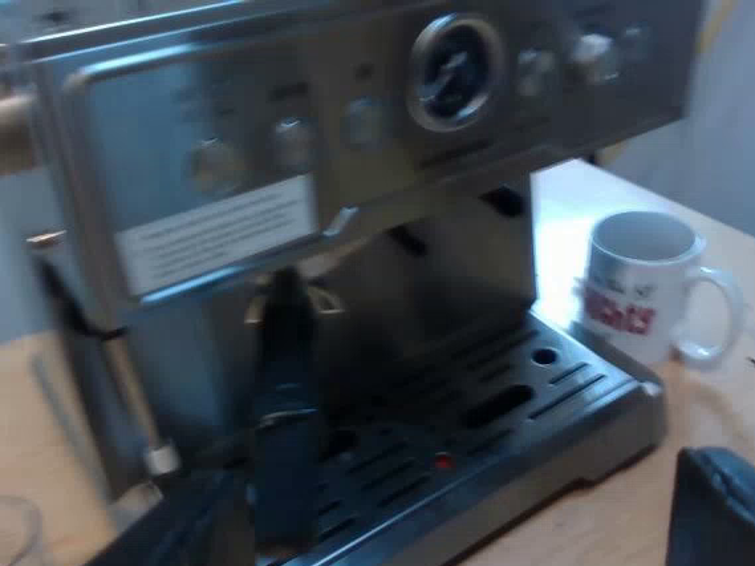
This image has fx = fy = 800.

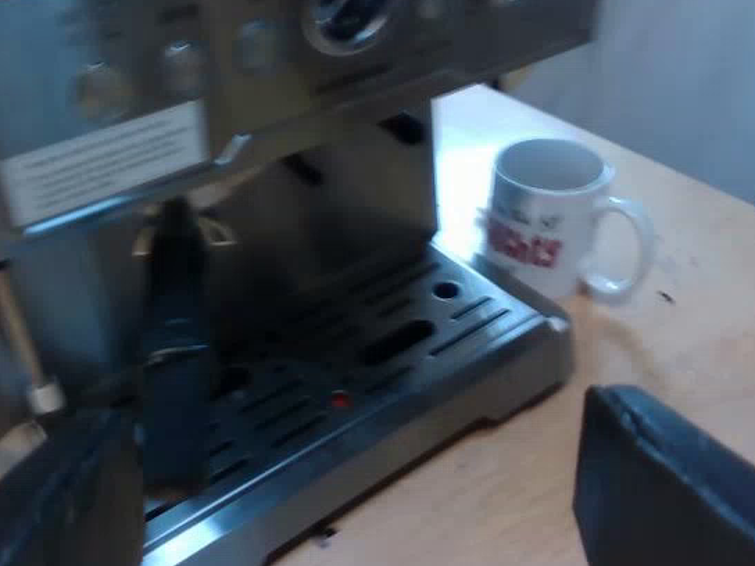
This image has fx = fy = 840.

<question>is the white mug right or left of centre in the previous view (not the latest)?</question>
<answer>right</answer>
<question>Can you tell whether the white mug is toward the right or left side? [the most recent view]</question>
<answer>right</answer>
